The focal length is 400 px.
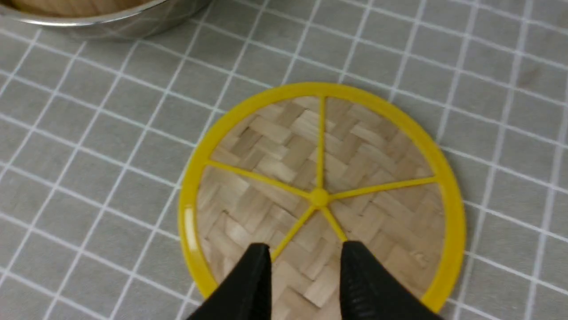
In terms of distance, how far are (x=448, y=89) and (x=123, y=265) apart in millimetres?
315

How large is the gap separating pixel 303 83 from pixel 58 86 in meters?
0.23

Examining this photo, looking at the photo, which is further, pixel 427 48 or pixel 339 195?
pixel 427 48

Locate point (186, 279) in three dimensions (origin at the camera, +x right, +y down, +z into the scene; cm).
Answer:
(-7.8, 9.5, 32.4)

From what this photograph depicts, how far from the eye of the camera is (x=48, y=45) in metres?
0.40

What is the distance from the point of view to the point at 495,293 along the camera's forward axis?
302mm

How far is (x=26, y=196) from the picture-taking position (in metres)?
0.35

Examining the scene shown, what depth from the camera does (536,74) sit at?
356 mm

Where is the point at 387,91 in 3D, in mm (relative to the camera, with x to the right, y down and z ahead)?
(93, -61, 360)

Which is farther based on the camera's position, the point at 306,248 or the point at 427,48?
the point at 427,48

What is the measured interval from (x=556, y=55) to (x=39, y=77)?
0.48m

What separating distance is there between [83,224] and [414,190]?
0.896 ft

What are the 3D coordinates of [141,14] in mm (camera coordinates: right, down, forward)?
(-115, -116, 330)

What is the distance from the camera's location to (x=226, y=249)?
307 millimetres

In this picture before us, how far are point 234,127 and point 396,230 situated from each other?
155 millimetres

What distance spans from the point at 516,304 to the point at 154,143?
32.0 cm

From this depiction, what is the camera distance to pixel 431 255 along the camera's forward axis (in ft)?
0.97

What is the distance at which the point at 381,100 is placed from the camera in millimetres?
344

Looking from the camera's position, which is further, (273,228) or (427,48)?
(427,48)

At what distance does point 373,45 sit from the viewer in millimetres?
377

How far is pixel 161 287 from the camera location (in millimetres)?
324
